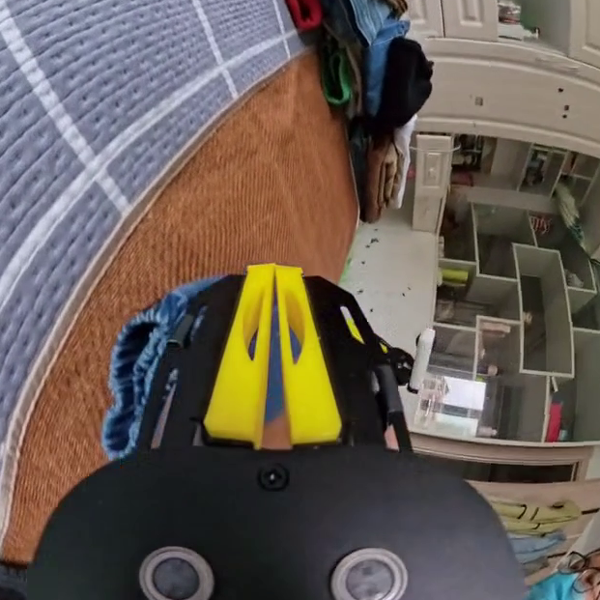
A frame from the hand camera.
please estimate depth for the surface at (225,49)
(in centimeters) 29.1 cm.
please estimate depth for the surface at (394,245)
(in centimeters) 258.6 cm.
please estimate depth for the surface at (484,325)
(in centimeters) 208.5 cm.
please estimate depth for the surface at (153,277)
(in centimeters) 28.2 cm.
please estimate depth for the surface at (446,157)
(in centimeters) 165.1 cm.
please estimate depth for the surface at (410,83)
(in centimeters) 63.1 cm.
